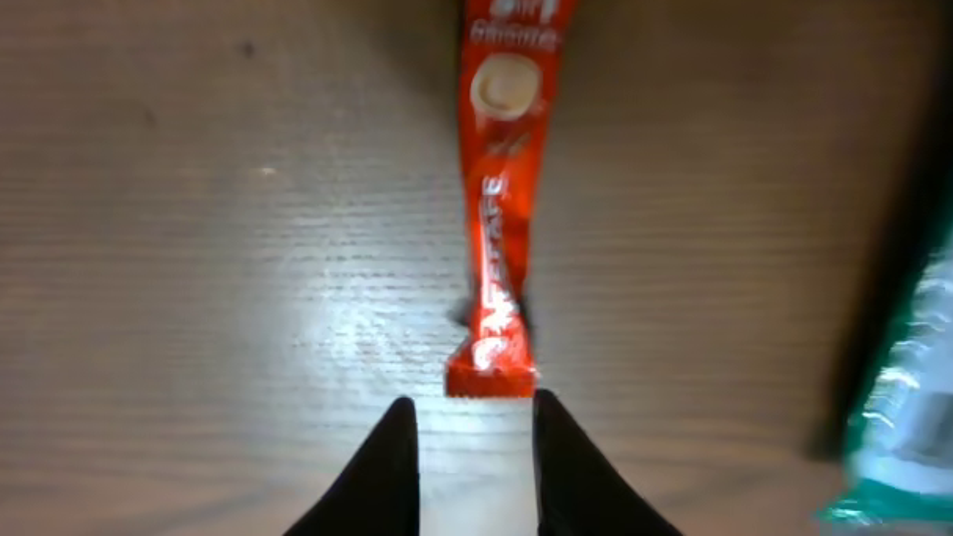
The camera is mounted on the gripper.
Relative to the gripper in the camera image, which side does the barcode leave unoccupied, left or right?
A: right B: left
B

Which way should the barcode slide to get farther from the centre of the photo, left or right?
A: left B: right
B

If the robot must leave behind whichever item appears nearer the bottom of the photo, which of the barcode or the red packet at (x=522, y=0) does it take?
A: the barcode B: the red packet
B

